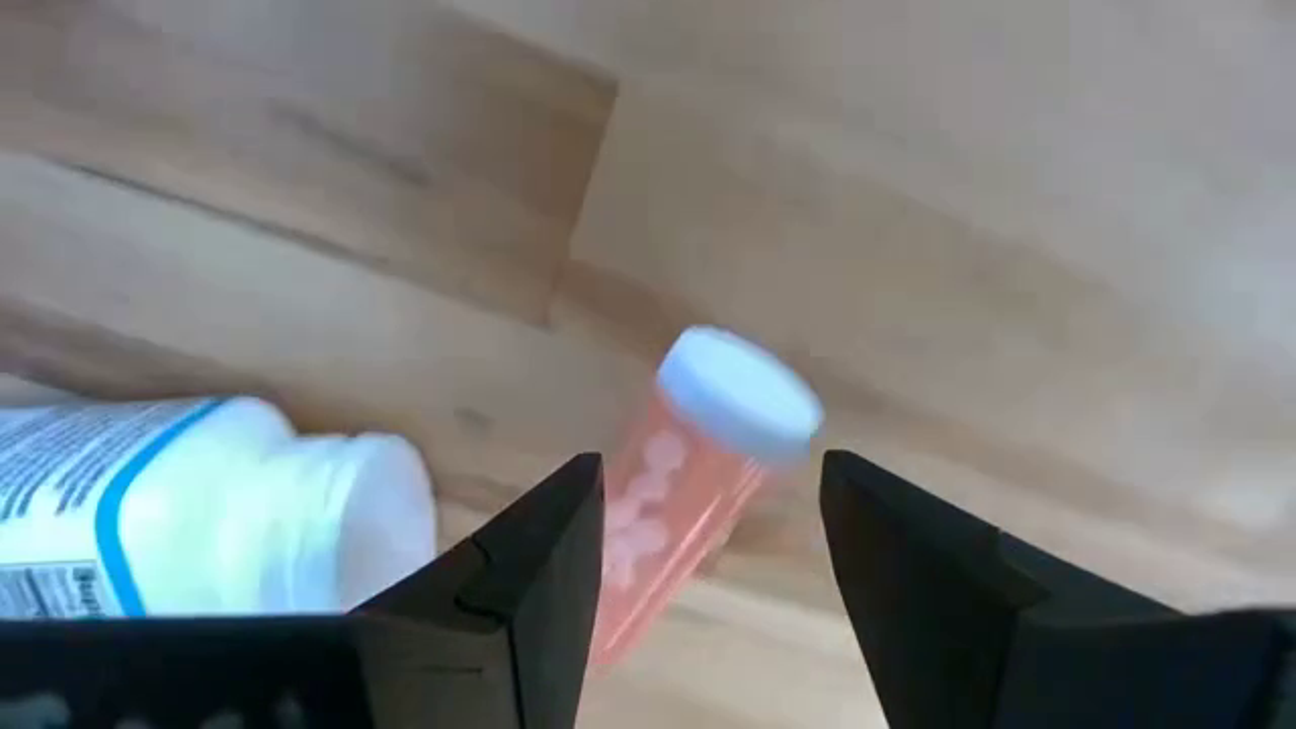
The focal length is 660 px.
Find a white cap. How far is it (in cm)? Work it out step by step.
Position in the image: (740, 389)
Endpoints: (666, 353), (812, 436)
Apparent size = sqrt((812 - 666)^2 + (436 - 353)^2) = 168 px
Physical size ≈ 3.3 cm
Depth = focal length * physical size / apparent size = 660 * 3.3 / 168 = 13.0 cm
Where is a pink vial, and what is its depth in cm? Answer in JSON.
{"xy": [679, 505], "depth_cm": 13.0}
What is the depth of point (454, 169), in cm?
10.9
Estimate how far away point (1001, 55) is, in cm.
10.2
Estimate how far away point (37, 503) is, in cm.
9.2
